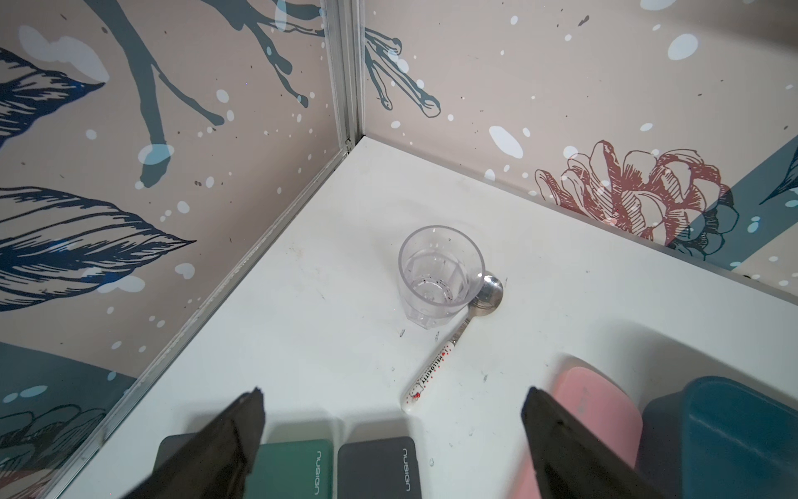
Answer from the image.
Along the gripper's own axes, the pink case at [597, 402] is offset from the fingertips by 20.0 cm right, 16.7 cm down and 11.7 cm forward.
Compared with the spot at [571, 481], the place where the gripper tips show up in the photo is higher.
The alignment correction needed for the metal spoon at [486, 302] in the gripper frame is 10.7 cm right and 11.6 cm down.
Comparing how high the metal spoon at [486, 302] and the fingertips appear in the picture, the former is higher.
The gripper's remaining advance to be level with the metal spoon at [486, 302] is 19.9 cm.
